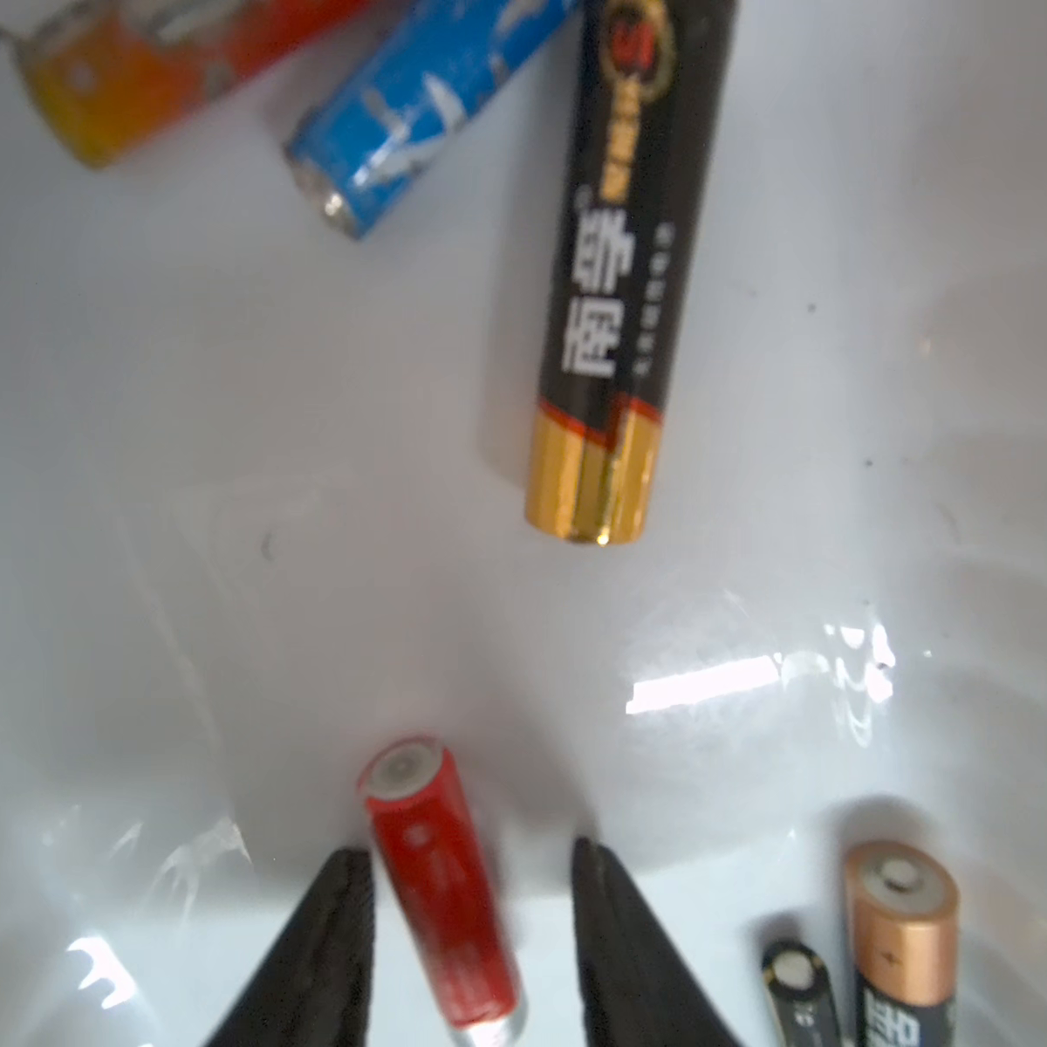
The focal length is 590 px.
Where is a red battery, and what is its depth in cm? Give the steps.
Pixel: (407, 787)
Opposite edges: (402, 908), (488, 882)
Apparent size = √((488 - 402)² + (908 - 882)²) = 90 px
Physical size ≈ 1.3 cm
Distance = focal length × physical size / apparent size = 590 × 1.3 / 90 = 8.5 cm
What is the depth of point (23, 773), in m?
0.086
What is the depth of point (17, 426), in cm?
7.0
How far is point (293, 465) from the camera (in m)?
0.073
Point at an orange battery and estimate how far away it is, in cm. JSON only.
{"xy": [122, 67], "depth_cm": 5.4}
